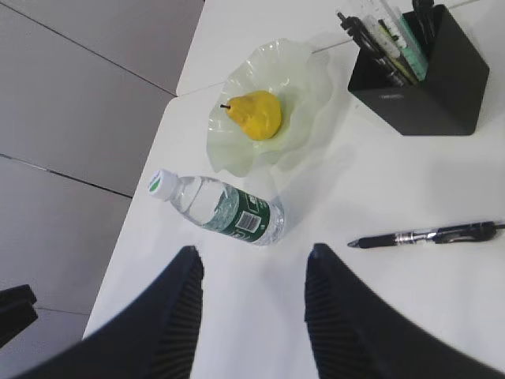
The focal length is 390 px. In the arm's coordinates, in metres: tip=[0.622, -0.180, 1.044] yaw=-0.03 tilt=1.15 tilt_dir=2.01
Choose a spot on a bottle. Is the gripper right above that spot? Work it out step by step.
Bottle: at (225, 208)
Where the gripper would land: right of the image
Gap right in the image ≈ -0.220 m
Gap up in the image ≈ 0.149 m
Image right, in the arm's axes = (cos(yaw), sin(yaw)) = (cos(-0.03), sin(-0.03)) = (1.000, -0.030)
Image up, in the arm's axes = (-sin(yaw), cos(yaw)) = (0.030, 1.000)
Move = gap right · image right + gap up · image up = -0.220 · (1.000, -0.030) + 0.149 · (0.030, 1.000) = (-0.216, 0.156) m
Goal = tip + move = (0.622, -0.180) + (-0.216, 0.156) = (0.406, -0.024) m
Distance to move = √((-0.216)² + 0.156²) = 0.266 m
Lined up (within 0.02 m)? 0.266 ≥ 0.02, so no
